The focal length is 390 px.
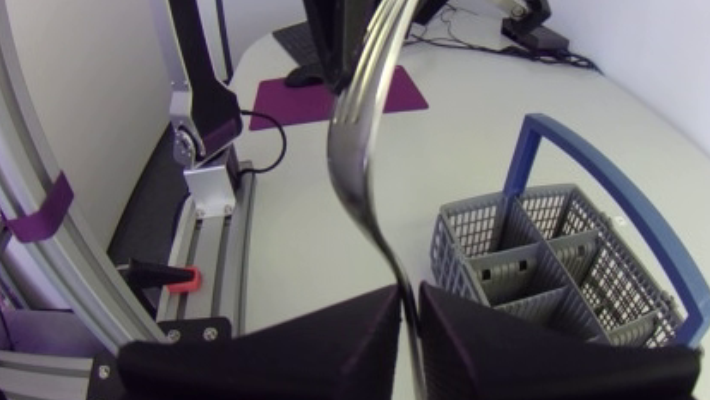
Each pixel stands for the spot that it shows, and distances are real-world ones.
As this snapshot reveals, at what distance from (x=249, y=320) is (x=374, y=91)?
371 mm

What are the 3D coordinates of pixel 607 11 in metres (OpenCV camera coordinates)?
(0.664, -0.516, 0.798)

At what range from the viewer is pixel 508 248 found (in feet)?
1.175

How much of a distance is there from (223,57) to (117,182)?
4.661 feet

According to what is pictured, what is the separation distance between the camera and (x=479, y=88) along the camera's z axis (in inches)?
31.93

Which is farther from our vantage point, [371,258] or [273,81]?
[273,81]

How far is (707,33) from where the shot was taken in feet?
1.632

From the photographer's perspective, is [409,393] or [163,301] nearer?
[409,393]

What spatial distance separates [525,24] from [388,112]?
0.592m

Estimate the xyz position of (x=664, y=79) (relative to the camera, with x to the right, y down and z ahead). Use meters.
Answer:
(0.707, -0.282, 0.662)

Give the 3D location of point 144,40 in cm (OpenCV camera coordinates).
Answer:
(-128.2, -91.4, 193.8)

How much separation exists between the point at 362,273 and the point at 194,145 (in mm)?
242

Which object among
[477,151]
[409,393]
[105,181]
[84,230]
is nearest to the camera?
[84,230]

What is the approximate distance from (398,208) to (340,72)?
0.438 m

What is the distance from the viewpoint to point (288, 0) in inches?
94.84

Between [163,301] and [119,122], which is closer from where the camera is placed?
[163,301]

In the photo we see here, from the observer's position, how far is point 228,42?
263.4 cm

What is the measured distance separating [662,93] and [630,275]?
0.708 meters

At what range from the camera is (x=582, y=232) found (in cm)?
30.7

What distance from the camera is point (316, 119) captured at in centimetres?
73.3

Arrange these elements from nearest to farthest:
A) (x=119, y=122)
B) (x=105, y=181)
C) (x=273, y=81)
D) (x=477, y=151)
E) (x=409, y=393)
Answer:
(x=409, y=393)
(x=477, y=151)
(x=273, y=81)
(x=105, y=181)
(x=119, y=122)

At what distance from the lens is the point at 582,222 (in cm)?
33.4

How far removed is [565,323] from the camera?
0.872 ft
